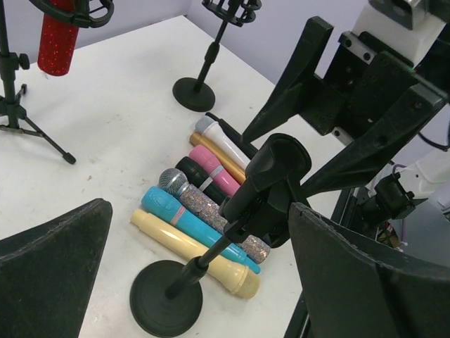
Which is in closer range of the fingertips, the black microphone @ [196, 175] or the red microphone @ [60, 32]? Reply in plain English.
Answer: Among the black microphone @ [196, 175] and the red microphone @ [60, 32], the end effector's fingertips are closer to the red microphone.
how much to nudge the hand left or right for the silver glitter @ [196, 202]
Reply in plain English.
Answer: The side-to-side move that centers the gripper on the silver glitter @ [196, 202] is 18 mm left.
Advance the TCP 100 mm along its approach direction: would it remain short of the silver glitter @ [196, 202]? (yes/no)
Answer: Yes
